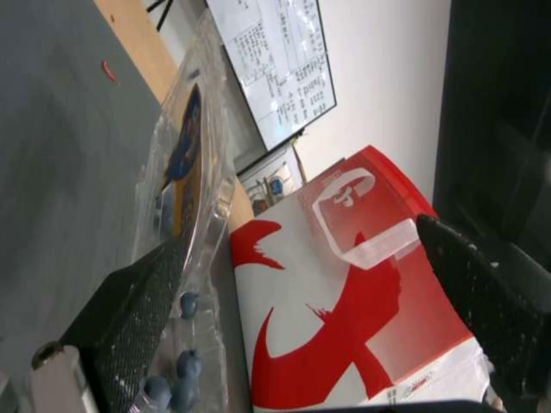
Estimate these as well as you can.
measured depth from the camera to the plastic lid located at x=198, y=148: 151mm.
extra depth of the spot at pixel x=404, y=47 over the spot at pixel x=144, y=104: 2805mm.
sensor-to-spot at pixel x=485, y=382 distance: 348mm.
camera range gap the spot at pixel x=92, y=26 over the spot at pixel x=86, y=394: 242mm.
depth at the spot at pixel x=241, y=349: 375mm.
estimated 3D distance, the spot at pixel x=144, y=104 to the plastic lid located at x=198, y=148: 259mm.
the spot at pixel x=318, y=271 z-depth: 386mm.
